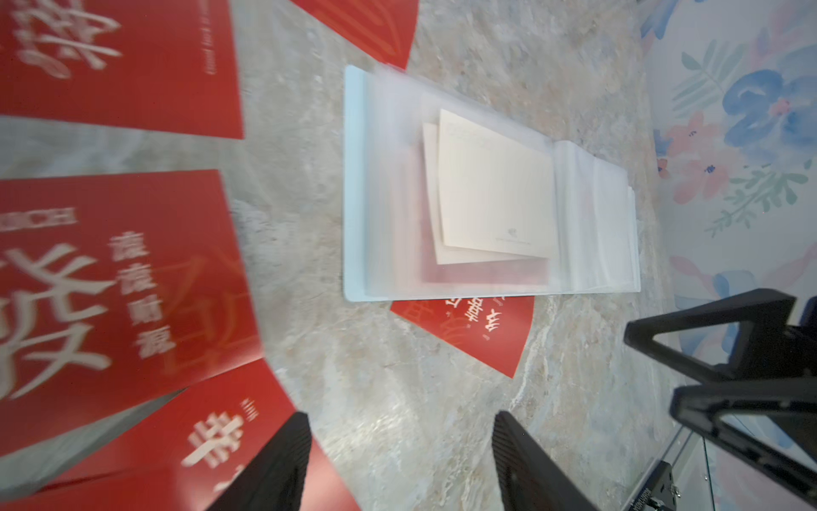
Which way does the red card located at (x=112, y=62) slide in the picture if it's pulled toward the cream card located at (x=498, y=201), right or left?
[A] right
[B] left
A

Would a rule saying the gripper must be to the left of the red card located at (x=112, y=62), in the camera's view, be satisfied?
[A] yes
[B] no
B

Would the red card located at (x=112, y=62) need a longer hook than the cream card located at (x=498, y=201) to pull it in to the camera?
[A] no
[B] yes
A

Suppose scene points in front of the lens get negative z values. Which object's z is the maximum of the two, the cream card located at (x=498, y=201) or the red card located at (x=112, y=62)?
[A] the red card
[B] the cream card
A

